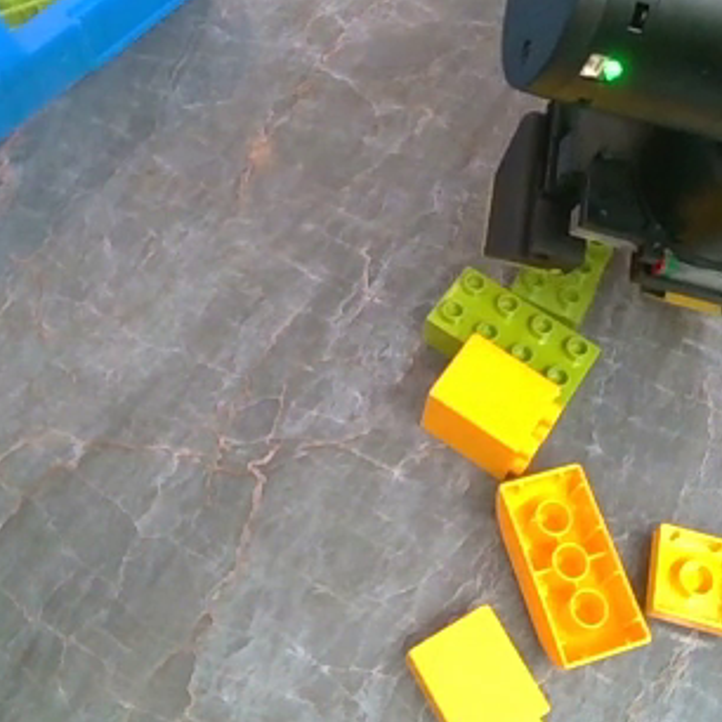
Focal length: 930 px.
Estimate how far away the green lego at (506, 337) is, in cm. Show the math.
Real size ~ 6.3 cm
Endpoints: (440, 300), (582, 380)
Size in pixels = sqrt((582 - 440)**2 + (380 - 300)**2) = 163 px
Distance from the camera = focal length * real size / size in pixels = 930 * 6.3 / 163 = 35.9 cm
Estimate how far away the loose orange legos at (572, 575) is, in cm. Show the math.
Real size ~ 6.5 cm
Endpoints: (536, 473), (602, 660)
Size in pixels = sqrt((602 - 536)**2 + (660 - 473)**2) = 198 px
Distance from the camera = focal length * real size / size in pixels = 930 * 6.5 / 198 = 30.5 cm
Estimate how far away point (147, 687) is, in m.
0.304
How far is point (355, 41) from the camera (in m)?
0.476
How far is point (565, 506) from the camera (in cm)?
32.9
